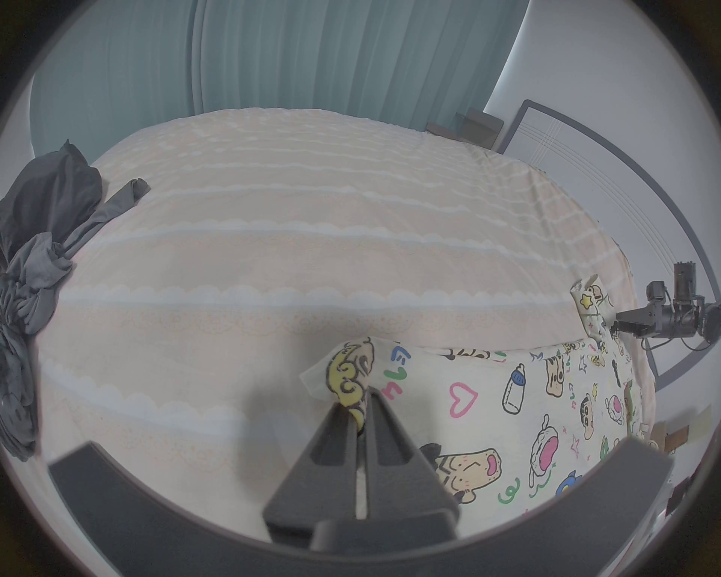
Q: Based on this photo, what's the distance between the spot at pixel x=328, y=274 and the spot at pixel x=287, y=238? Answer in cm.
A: 5.2 centimetres
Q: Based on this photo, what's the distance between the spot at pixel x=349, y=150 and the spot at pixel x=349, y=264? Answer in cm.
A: 31.3 centimetres
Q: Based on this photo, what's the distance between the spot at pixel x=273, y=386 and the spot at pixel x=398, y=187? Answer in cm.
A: 28.3 centimetres
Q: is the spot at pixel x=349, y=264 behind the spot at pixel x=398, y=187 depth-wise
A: nope
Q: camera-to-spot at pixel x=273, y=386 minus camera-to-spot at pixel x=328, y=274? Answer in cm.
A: I'd say -5.1 centimetres.
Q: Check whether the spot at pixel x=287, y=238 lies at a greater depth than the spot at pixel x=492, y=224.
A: nope
